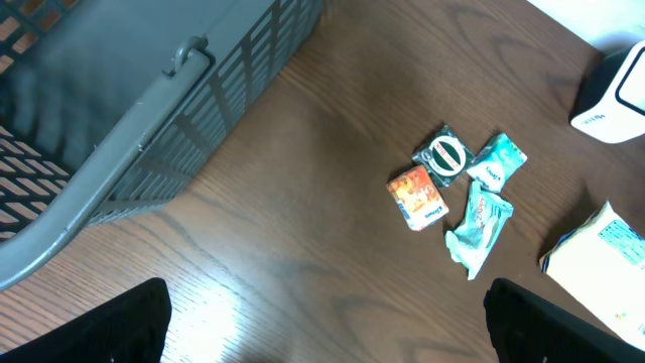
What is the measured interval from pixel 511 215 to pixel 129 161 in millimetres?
471

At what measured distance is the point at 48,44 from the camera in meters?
0.379

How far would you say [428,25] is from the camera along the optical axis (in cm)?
49.9

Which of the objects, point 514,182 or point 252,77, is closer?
point 252,77

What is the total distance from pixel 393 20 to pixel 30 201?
49.2 cm

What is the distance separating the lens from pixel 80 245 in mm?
391

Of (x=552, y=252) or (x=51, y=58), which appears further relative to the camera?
(x=552, y=252)

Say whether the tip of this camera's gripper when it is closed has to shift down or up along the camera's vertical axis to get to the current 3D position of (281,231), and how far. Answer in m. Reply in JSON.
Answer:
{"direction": "down", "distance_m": 0.031}

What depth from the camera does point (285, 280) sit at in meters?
0.422

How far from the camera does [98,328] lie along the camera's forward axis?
0.228 feet

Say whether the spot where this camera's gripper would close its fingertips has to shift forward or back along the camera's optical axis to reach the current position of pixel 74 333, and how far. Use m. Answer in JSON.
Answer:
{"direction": "back", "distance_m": 0.030}

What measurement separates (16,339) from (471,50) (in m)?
0.705

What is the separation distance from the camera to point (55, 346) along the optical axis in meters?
0.061

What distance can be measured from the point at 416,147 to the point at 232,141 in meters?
0.257

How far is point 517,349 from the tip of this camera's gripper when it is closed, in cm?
5.1

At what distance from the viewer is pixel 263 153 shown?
0.437 metres

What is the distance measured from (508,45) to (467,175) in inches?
8.98

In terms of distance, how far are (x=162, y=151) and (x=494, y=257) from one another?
45.0 cm

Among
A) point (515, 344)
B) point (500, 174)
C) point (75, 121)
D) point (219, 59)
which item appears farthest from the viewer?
point (500, 174)

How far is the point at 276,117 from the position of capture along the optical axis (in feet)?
1.462

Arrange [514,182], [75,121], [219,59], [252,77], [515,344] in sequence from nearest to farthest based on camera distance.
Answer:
[515,344], [219,59], [252,77], [75,121], [514,182]

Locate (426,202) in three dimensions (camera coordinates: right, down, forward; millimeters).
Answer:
(134, 27, 430)

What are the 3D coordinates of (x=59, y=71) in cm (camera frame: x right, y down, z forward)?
(-31.3, -13.1, 38.2)

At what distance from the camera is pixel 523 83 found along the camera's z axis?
51.2cm

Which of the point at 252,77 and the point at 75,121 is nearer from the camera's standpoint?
the point at 252,77

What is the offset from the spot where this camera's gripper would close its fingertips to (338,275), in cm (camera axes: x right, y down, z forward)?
(1.8, 9.0, 33.8)

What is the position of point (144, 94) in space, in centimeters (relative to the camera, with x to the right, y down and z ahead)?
(-8.4, -4.1, 15.1)
